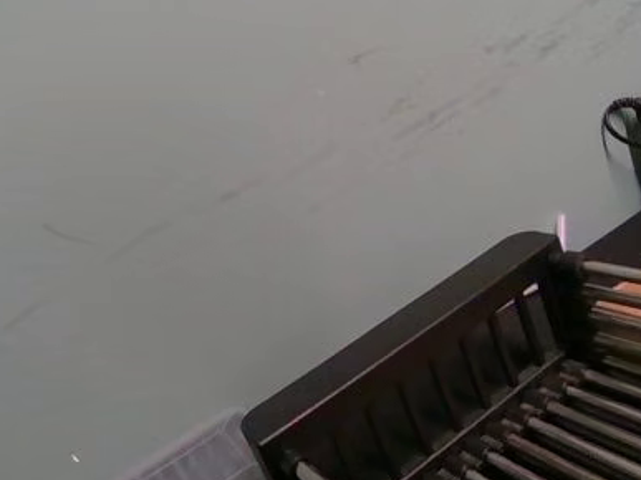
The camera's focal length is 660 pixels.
[INFO] lens-to-spot at pixel (416, 348) distance (cm): 40
[INFO] Distance (the spot at pixel (593, 50), the spot at pixel (544, 222)) (cm): 14
[INFO] camera depth of the spot at pixel (544, 222) (cm): 56
[INFO] the spot at pixel (406, 287) depth from viewpoint (cm): 51
[INFO] farther one between the spot at pixel (593, 50) and the spot at pixel (138, 230): spot at pixel (593, 50)
